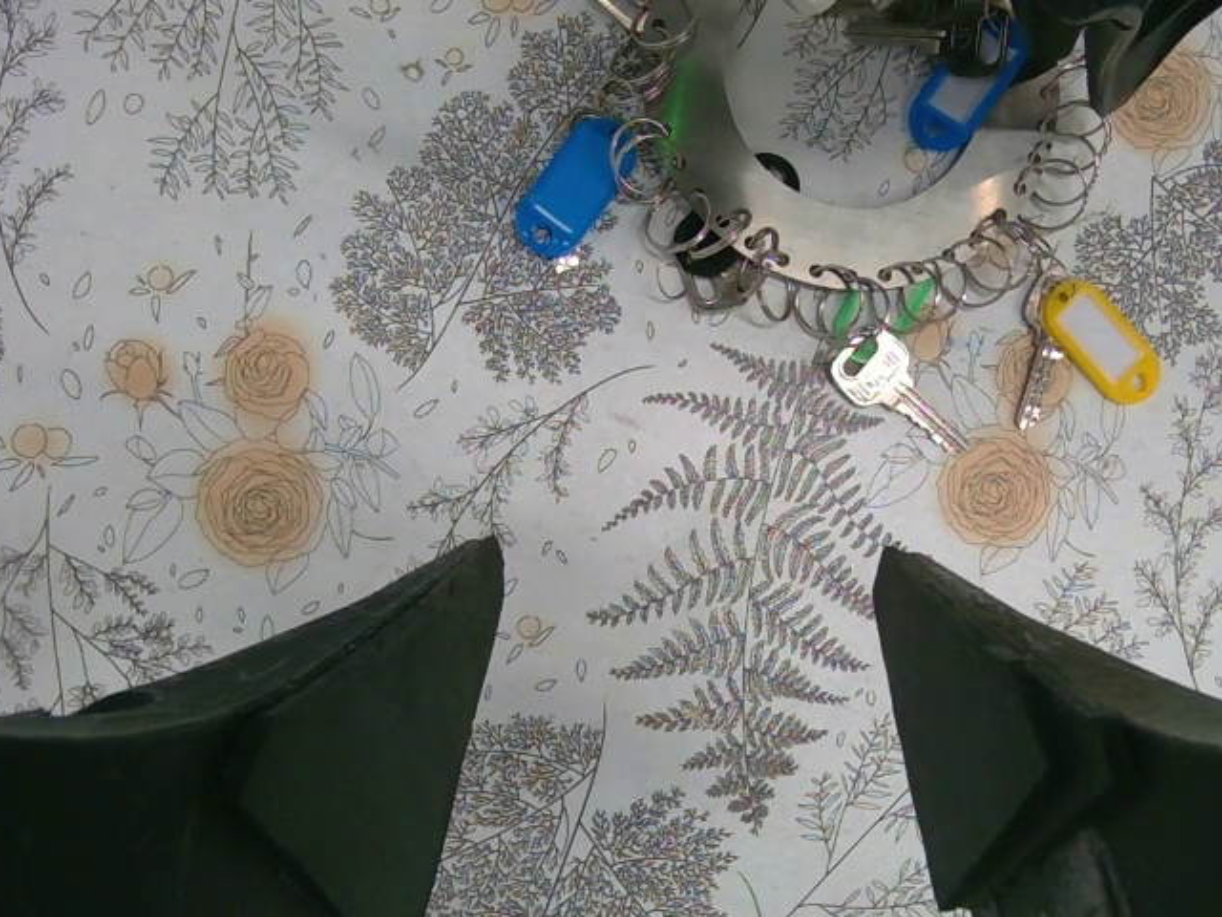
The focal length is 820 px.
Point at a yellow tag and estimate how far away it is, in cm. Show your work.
Position in the image: (1093, 333)
Opposite edges: (1054, 287), (1147, 395)
Size in the image = √((1147 - 1054)² + (395 - 287)²) = 143 px
Real size ≈ 4.9 cm
Depth = focal length · real size / size in the image = 820 · 4.9 / 143 = 28.1 cm
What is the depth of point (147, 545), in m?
0.254
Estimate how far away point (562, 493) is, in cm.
26.4
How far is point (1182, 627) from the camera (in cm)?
27.8
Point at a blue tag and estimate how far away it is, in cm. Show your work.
Position in the image: (575, 186)
Opposite edges: (532, 250), (619, 122)
Size in the image = √((619 - 532)² + (250 - 122)²) = 155 px
Real size ≈ 4.9 cm
Depth = focal length · real size / size in the image = 820 · 4.9 / 155 = 25.9 cm
